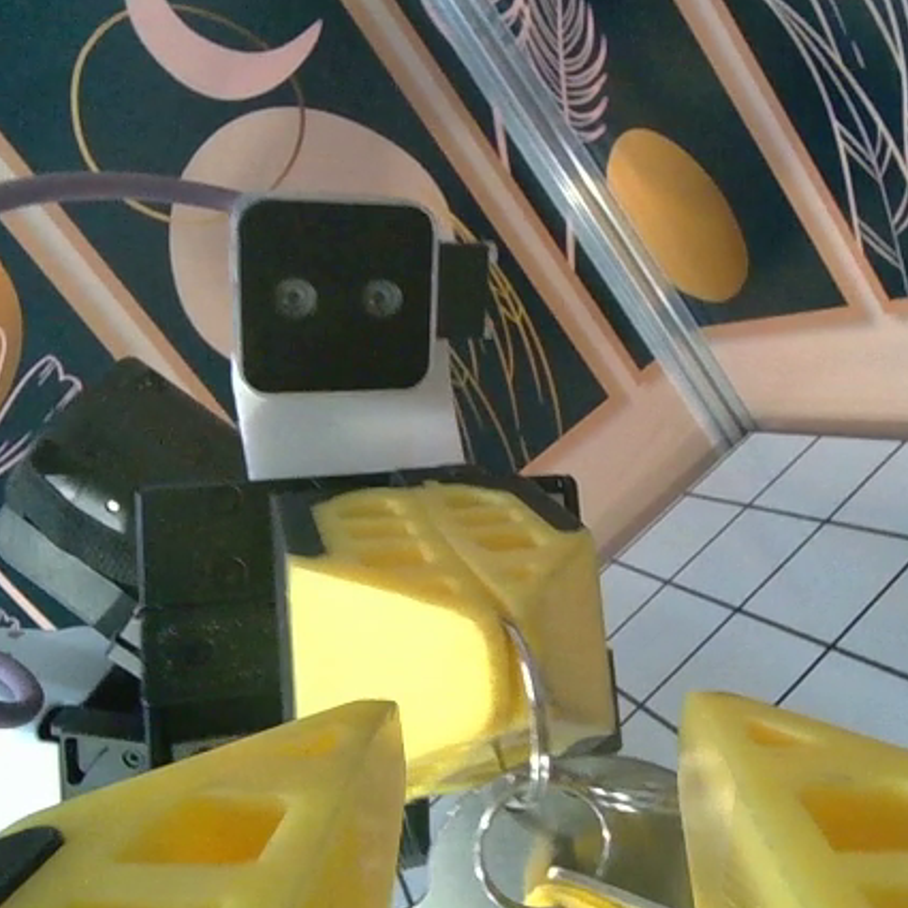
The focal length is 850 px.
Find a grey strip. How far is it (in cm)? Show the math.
Position in the image: (648, 291)
Edges: (540, 180), (587, 150)
Size in the image = √((587 - 540)² + (180 - 150)²) = 56 px
Actual size ≈ 5.3 cm
Depth = focal length · actual size / size in the image = 850 · 5.3 / 56 = 80.4 cm
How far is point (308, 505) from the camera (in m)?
0.152
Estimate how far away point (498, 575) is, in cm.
12.3
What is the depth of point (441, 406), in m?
0.197
